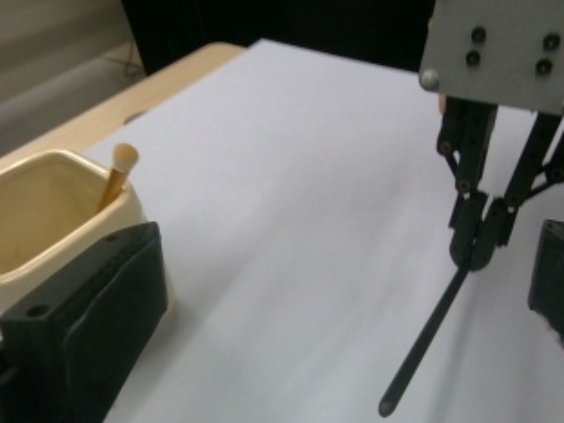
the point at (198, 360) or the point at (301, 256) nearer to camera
the point at (198, 360)

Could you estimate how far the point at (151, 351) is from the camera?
~26.5 cm

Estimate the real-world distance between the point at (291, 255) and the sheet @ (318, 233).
~3.3 cm

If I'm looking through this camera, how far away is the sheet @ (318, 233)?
~33.3 cm

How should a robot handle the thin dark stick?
Grip it gently near one end.

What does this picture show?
A robot gripper holds a thin dark stick over a white surface, with a cream-coloured container standing to the left.

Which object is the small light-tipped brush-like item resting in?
It is resting in the cream-coloured container.

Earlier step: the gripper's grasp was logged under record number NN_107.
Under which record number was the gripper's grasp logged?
The grasp was logged under record number NN_107.

